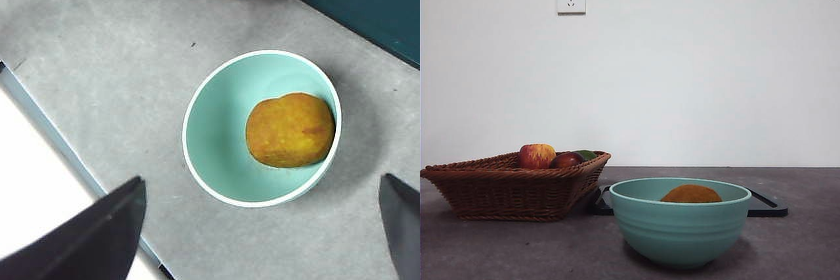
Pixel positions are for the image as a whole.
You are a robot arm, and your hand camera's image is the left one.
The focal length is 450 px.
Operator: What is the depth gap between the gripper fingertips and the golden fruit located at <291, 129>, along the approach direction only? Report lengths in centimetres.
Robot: 18.2 cm
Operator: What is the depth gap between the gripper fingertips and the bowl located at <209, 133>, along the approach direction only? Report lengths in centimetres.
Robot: 21.4 cm
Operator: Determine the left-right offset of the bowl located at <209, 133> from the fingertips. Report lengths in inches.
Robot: left 1.7 in
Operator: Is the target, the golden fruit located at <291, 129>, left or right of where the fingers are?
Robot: right
